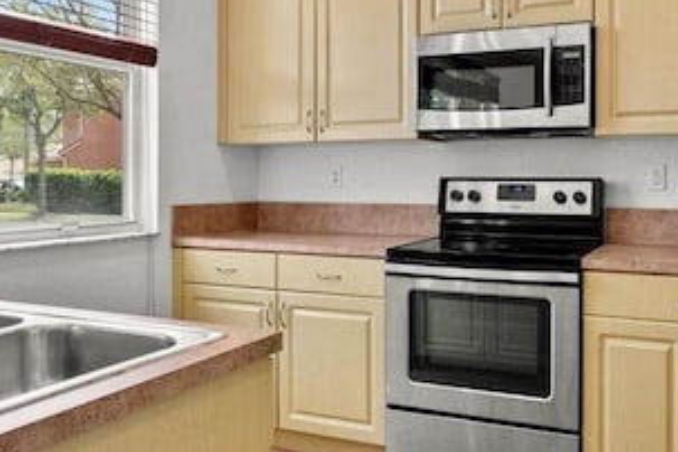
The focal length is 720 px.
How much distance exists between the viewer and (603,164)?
9.25ft

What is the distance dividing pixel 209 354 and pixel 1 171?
175 centimetres

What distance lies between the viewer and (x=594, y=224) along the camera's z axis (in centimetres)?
276

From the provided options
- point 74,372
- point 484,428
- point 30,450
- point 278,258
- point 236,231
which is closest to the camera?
point 30,450

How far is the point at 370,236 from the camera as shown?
10.9 feet

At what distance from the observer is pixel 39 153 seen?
2.80 meters

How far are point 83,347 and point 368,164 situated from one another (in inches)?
78.0

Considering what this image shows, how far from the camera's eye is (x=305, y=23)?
3.20m

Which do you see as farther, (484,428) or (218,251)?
(218,251)

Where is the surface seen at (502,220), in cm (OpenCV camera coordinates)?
(69, -2, 295)

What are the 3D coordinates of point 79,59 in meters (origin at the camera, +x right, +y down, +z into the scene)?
(-0.96, -0.64, 2.87)

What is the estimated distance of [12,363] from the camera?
173cm

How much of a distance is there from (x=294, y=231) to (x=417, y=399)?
48.2 inches

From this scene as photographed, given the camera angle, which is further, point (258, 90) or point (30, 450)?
point (258, 90)

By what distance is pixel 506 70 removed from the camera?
267cm

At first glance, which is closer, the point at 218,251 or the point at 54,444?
the point at 54,444

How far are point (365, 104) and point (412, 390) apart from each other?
3.93 feet

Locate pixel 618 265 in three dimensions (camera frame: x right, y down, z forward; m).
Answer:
(0.93, 0.13, 2.29)

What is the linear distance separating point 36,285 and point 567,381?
1864 millimetres

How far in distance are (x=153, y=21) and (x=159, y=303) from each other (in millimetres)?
1184

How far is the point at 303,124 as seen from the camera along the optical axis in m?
3.24

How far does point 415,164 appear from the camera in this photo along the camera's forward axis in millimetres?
3282

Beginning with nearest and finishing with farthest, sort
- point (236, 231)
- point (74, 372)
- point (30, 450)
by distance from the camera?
1. point (30, 450)
2. point (74, 372)
3. point (236, 231)
